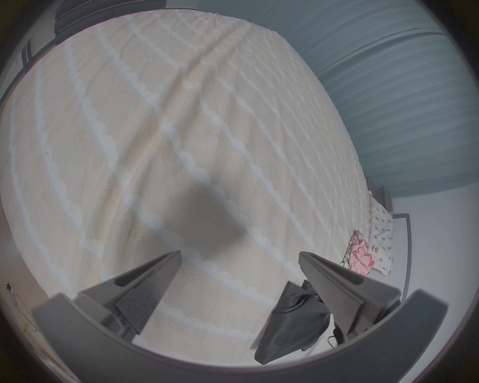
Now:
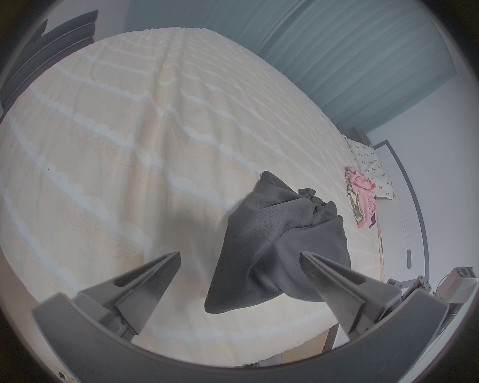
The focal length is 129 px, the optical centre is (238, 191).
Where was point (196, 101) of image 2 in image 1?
[213, 119]
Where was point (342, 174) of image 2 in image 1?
[347, 238]
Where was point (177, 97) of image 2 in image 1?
[191, 110]
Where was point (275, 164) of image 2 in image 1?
[271, 221]
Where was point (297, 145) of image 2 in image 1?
[311, 200]
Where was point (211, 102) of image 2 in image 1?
[231, 124]
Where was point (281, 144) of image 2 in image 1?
[292, 196]
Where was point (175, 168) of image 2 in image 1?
[150, 203]
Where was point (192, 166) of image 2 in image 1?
[169, 205]
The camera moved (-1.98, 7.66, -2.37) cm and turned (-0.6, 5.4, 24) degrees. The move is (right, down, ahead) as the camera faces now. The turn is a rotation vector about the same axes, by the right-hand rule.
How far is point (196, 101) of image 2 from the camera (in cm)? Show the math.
Same point in image 1: (213, 119)
Lens distortion: too large to triangulate
Estimated depth ≈ 19.0 cm
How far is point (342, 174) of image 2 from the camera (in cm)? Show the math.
Same point in image 1: (347, 238)
Lens distortion: too large to triangulate
Estimated depth ≈ 49.6 cm
